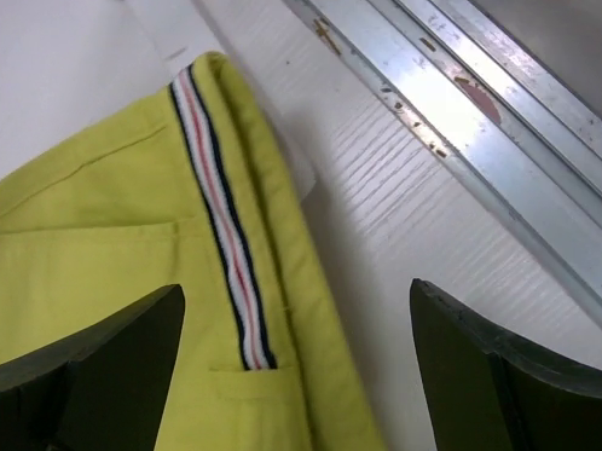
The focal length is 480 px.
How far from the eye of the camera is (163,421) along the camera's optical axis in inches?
9.37

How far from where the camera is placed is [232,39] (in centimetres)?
24.6

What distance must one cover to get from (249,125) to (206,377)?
0.117 meters

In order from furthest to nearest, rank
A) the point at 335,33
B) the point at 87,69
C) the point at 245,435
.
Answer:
the point at 87,69 → the point at 335,33 → the point at 245,435

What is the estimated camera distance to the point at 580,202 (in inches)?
7.72

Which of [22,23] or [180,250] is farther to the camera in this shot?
[22,23]

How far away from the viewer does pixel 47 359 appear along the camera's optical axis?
89mm

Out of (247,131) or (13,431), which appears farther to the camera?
(247,131)

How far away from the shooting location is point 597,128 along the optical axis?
7.68 inches

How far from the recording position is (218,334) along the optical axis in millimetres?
217

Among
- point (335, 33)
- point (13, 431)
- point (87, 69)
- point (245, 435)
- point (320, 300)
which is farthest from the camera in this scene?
point (87, 69)

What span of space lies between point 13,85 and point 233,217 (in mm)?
216

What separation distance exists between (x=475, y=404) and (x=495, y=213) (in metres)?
0.124

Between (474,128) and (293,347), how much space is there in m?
0.122

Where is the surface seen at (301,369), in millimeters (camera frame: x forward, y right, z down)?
(187, 0, 57)

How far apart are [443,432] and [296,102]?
165mm

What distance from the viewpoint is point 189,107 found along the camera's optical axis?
0.191 m

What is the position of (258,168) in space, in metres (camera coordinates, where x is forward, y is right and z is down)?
(0.185, -0.016, -0.022)

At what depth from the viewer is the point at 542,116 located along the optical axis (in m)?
0.204

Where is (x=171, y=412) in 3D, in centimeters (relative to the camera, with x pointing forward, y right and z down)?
(23.5, -6.4, 9.3)

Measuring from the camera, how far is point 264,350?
19.1 centimetres

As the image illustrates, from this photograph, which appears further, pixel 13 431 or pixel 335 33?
pixel 335 33

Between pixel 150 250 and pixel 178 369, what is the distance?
5.9cm
